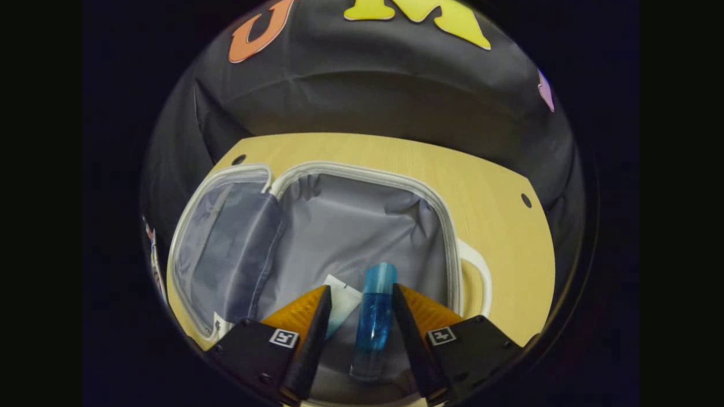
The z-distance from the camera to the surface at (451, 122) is 14.7 in.
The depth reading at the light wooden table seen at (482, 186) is 13.3 in.
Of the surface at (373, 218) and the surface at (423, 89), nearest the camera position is the surface at (373, 218).
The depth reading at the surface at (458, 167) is 14.9 in.
